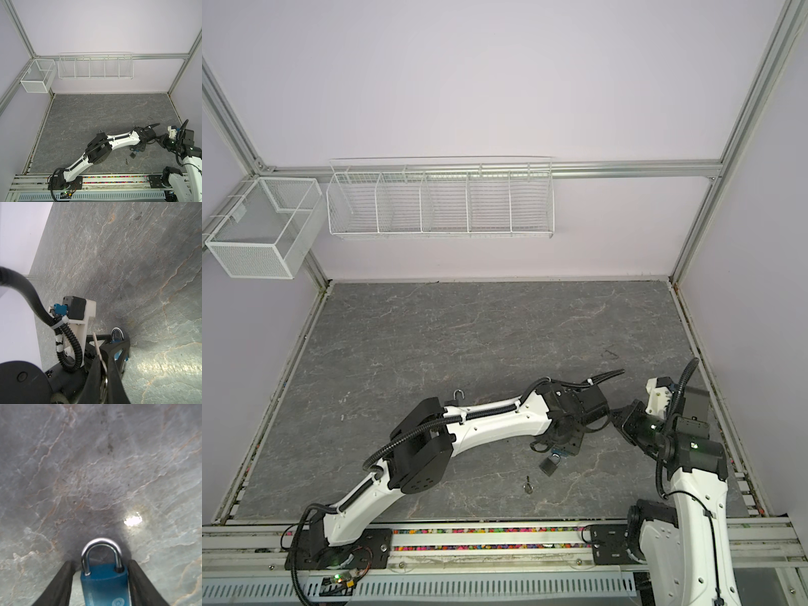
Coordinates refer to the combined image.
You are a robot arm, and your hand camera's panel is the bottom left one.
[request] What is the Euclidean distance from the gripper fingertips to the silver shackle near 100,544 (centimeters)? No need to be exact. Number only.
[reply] 2
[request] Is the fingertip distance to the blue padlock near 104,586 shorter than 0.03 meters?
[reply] yes
